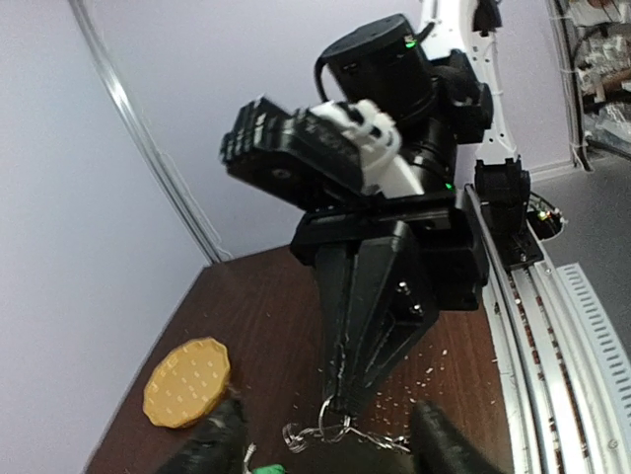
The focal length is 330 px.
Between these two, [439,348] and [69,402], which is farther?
[69,402]

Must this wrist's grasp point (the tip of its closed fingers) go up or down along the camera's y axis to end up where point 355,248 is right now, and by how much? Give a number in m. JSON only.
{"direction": "up", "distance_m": 0.051}

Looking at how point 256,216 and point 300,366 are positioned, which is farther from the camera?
point 256,216

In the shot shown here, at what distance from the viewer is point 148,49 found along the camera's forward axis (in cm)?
64.2

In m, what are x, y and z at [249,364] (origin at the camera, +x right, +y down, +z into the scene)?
(-0.127, 0.200, 0.528)

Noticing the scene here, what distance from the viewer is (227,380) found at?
50.4 cm

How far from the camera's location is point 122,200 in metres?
0.704

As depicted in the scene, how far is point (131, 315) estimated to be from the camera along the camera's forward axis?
26.02 inches

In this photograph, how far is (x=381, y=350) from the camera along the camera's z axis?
15.5 cm

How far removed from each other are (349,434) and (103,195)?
71.2 centimetres

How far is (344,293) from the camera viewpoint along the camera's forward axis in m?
0.149

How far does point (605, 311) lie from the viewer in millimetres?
322

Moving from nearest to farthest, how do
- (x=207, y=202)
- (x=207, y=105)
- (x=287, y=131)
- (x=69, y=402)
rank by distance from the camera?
(x=287, y=131) → (x=69, y=402) → (x=207, y=105) → (x=207, y=202)

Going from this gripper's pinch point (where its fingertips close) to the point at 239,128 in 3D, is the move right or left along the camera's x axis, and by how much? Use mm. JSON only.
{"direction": "left", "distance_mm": 32}

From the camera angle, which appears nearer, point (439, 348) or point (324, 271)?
point (324, 271)

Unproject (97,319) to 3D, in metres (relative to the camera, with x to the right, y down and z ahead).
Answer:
(-0.479, 0.152, 0.573)

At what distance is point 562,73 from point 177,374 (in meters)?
0.986

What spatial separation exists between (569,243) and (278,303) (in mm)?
543

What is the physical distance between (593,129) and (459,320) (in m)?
0.652

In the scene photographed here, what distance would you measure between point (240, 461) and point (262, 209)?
0.809 meters

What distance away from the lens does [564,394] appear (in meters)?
0.278

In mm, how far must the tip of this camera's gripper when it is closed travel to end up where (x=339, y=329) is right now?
52

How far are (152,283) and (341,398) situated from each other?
0.749 m

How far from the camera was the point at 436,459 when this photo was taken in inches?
2.68

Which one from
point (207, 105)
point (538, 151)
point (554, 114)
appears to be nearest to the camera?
point (554, 114)

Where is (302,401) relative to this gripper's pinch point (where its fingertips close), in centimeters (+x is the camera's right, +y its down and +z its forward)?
(-3.3, 16.2, 33.4)

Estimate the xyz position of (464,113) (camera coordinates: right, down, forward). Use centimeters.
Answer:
(10.3, -9.8, 21.6)
